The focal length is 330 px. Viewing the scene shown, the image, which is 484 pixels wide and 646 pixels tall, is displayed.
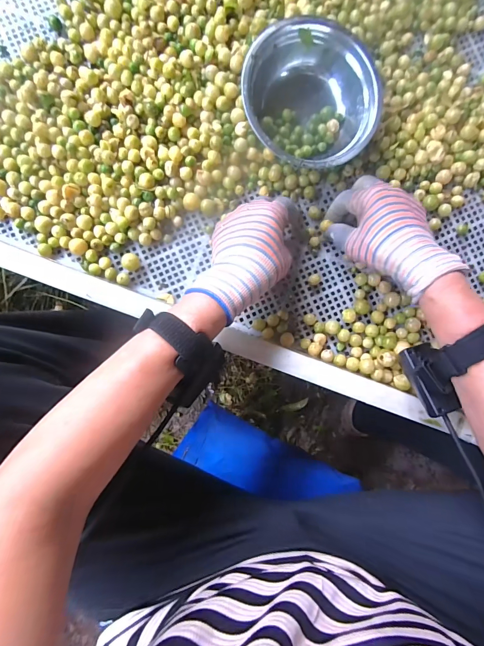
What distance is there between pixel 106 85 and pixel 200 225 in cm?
19.4

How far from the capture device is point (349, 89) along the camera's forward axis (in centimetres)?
37.5

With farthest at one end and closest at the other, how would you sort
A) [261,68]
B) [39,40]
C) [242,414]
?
1. [242,414]
2. [39,40]
3. [261,68]

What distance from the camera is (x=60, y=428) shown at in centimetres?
21.8

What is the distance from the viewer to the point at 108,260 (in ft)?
1.29

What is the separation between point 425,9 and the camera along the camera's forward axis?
41.1 centimetres

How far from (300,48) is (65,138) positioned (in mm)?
284

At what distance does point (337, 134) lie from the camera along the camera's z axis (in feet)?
1.30

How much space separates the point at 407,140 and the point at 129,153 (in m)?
0.33

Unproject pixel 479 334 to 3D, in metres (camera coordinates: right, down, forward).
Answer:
(0.185, 0.009, 0.259)

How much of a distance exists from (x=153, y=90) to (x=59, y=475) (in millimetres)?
416

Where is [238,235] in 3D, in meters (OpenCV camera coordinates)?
(-0.003, -0.084, 0.320)

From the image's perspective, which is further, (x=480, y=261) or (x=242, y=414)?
(x=242, y=414)

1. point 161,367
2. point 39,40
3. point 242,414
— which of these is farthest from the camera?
point 242,414

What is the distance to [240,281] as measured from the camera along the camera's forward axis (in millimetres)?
300

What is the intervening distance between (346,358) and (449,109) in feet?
1.06

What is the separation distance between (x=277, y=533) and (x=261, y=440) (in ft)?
0.51

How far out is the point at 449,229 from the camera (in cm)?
41.3

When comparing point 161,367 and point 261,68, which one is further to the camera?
point 261,68

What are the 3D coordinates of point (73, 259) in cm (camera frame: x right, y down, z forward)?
(-20.2, -7.7, 39.9)

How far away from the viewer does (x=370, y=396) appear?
1.201 ft

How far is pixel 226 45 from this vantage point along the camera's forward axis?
40.1 cm
